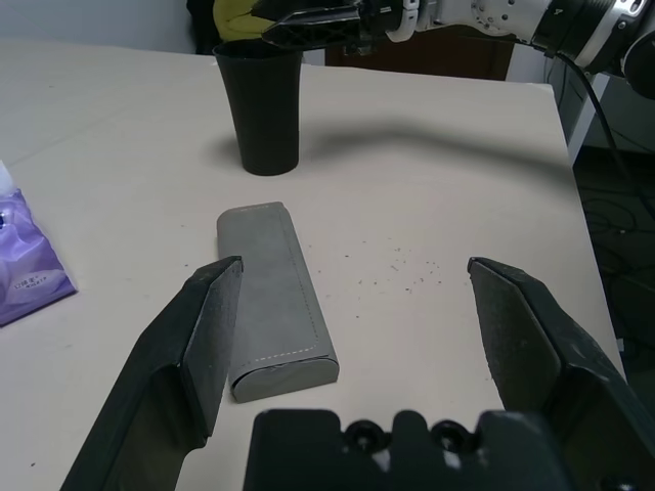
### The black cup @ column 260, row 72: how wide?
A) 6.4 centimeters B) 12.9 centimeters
A)

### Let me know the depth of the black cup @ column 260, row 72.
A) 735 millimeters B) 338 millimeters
B)

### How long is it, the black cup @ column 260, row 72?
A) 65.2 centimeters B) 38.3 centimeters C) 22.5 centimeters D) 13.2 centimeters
D)

